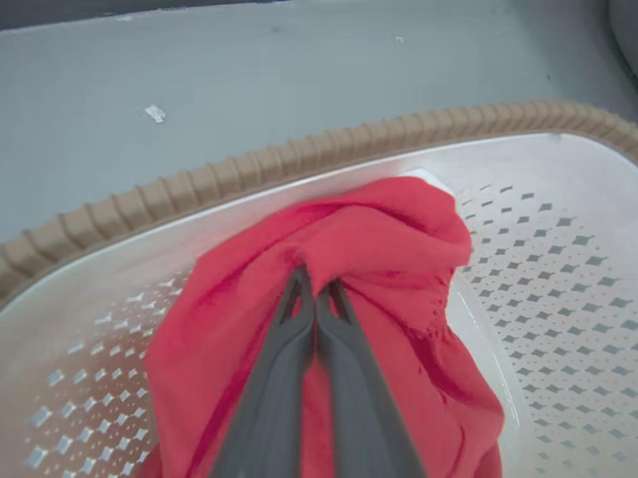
the spot at pixel (381,44) depth (inches): 12.3
sensor-to-spot at pixel (438,368) distance (inches): 5.2
measured depth of the spot at pixel (478,197) (inches): 6.2
Euclidean the spot at pixel (478,197)–the spot at pixel (381,44) (inches): 9.1
farther of the spot at pixel (416,34) and the spot at pixel (131,76): spot at pixel (416,34)
the spot at pixel (40,209) camera depth (inches): 8.4
the spot at pixel (26,141) depth value (inches): 8.7
